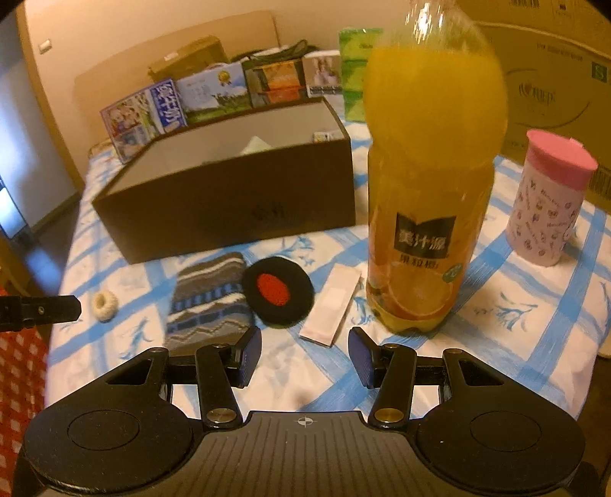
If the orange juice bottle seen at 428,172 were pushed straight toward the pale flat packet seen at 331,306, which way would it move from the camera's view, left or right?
left
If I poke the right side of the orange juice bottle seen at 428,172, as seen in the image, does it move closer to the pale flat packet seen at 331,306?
yes
